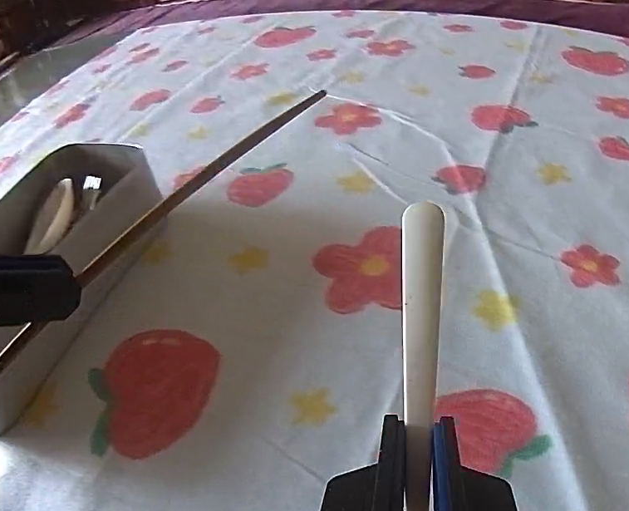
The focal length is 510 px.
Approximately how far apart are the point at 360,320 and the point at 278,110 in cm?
26.3

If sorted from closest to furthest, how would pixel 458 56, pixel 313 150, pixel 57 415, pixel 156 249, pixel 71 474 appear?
pixel 71 474, pixel 57 415, pixel 156 249, pixel 313 150, pixel 458 56

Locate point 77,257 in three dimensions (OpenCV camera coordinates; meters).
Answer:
(-0.145, -0.002, 0.287)

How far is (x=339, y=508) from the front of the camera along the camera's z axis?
88mm

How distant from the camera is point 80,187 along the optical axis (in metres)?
0.401

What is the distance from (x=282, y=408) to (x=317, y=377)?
2.3cm

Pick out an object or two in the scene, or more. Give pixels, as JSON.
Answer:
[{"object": "white fork", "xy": [421, 313]}]

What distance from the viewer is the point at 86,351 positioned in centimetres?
28.5

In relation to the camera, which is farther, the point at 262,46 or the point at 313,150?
the point at 262,46

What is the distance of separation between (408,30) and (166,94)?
297mm

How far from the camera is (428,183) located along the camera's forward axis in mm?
338

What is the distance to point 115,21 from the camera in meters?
1.538

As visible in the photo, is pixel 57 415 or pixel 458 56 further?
pixel 458 56

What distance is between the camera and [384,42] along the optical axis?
55.6cm

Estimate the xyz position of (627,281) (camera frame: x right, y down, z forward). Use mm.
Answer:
(172, 11, 245)

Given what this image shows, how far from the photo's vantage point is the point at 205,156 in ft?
1.384

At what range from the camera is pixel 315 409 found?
0.229m
